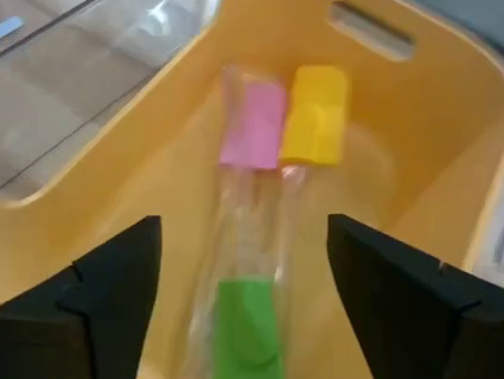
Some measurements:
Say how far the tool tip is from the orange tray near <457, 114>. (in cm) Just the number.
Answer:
14.5
